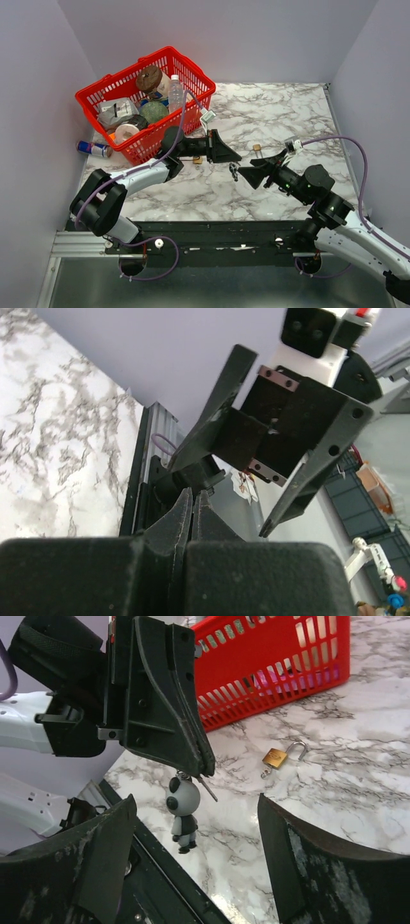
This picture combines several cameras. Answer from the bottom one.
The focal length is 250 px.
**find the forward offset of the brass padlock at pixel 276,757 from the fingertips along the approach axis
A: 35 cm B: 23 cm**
B: 23 cm

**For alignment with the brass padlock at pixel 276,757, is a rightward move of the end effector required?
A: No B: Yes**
B: Yes

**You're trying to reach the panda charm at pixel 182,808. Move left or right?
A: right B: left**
B: left

